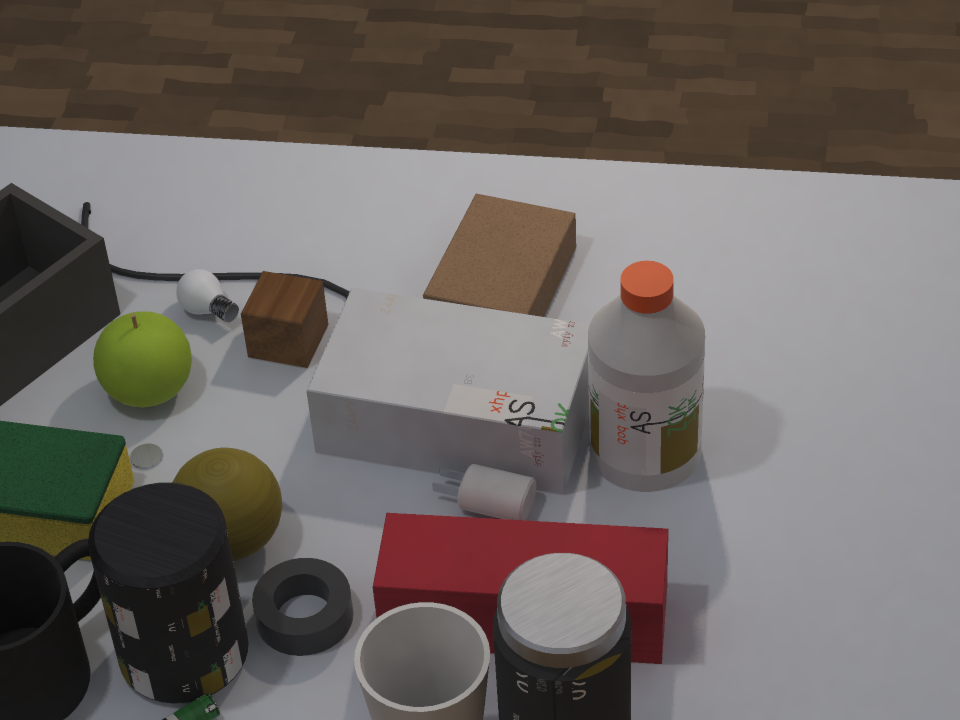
Looking through the camera, the cube @ (284, 319) is about one hundred forty-two centimetres away.
The straight-line distance between the spot at pixel (418, 180) and the spot at pixel (514, 395) is twenty-eight centimetres.
The distance from the camera to the mug @ (56, 649) is one hundred twenty-two centimetres.
The depth of the can @ (169, 591) is one hundred nineteen centimetres.
Between the jar @ (562, 641) and the spot at pixel (913, 633), the one closer to the camera is the jar @ (562, 641).
The spot at pixel (514, 395) and the spot at pixel (418, 180) differ in depth, and the closer of them is the spot at pixel (514, 395).
In this photo, of the spot at pixel (22, 265) and the spot at pixel (917, 24), the one closer to the camera is the spot at pixel (22, 265).
The spot at pixel (54, 496) sits one hundred thirty-two centimetres from the camera.
